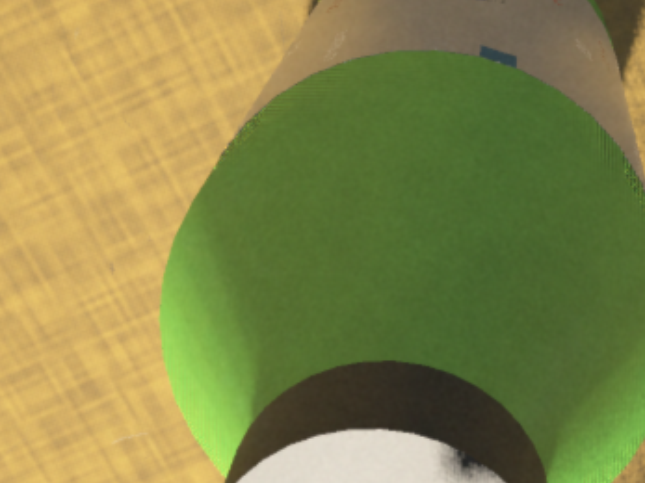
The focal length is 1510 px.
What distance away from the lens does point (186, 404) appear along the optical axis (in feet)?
0.57

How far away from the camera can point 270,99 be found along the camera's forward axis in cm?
18.8

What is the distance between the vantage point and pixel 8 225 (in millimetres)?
309

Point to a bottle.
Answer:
(419,275)

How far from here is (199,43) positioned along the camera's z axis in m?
0.29

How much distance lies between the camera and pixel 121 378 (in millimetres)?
318
